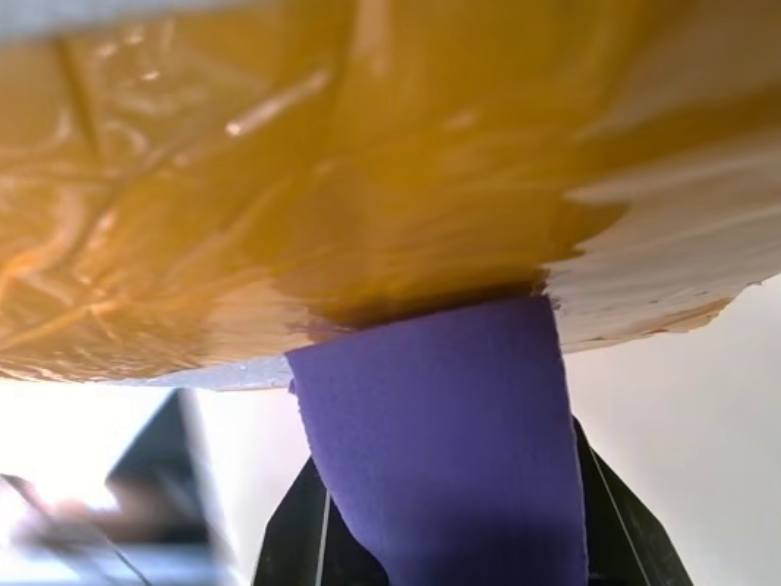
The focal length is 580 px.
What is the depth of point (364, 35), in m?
0.033
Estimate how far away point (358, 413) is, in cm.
5.7
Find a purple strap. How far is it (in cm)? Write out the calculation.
Position in the image: (431, 484)
Edge pixels: (351, 534), (582, 485)
Apparent size = sqrt((582 - 351)^2 + (534 - 485)^2) = 236 px
True size: about 2.4 cm
Distance = focal length * true size / apparent size = 580 * 2.4 / 236 = 5.9 cm
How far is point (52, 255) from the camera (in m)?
0.050
